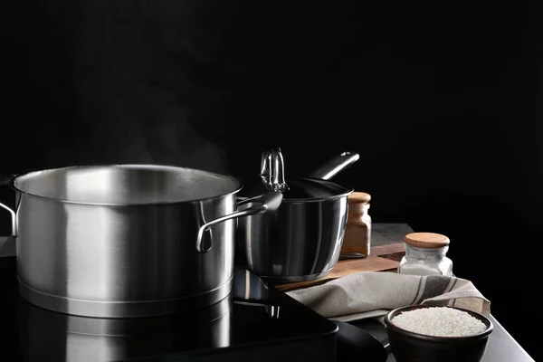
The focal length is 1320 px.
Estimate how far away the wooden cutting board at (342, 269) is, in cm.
181.6
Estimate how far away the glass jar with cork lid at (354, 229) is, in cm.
185.2
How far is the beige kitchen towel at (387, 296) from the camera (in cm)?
160.1
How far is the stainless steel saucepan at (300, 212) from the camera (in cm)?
169.5
